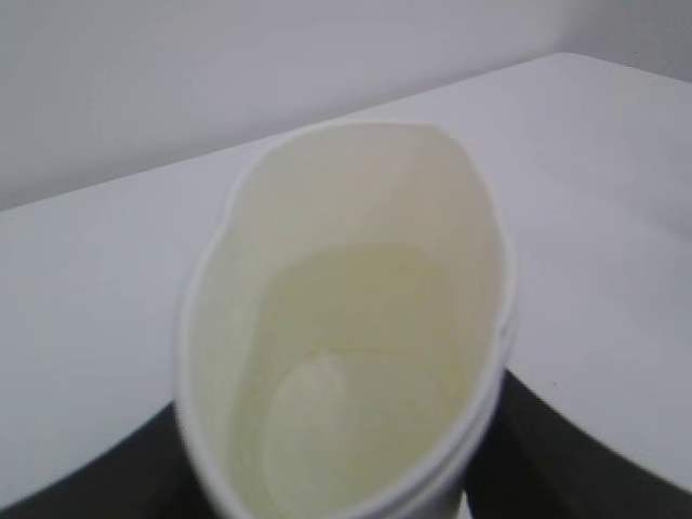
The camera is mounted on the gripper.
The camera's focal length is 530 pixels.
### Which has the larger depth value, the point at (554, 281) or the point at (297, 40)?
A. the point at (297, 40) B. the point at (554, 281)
A. the point at (297, 40)

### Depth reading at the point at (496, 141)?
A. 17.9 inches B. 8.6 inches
A. 17.9 inches

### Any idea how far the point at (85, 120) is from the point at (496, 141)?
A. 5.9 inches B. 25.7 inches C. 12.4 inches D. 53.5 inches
C. 12.4 inches

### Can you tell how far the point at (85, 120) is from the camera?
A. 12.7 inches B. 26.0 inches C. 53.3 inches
A. 12.7 inches

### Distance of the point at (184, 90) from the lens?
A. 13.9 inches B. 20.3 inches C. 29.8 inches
A. 13.9 inches

